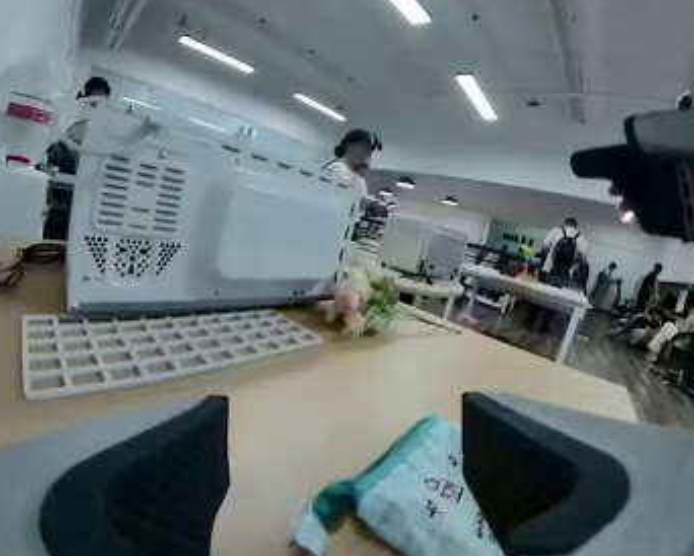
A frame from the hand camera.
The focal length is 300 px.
Estimate the distance from the camera to the point at x=323, y=61. Answer in m.
About 4.77 m

What's the depth to the point at x=414, y=417 in m?
About 0.32 m

How far does the camera sit from the point at x=116, y=175 in m?
About 0.28 m

How far away from the viewer does the point at x=548, y=3 sit in m?
About 1.89 m

Find the depth of the point at x=382, y=23. Answer in m.
About 3.32 m

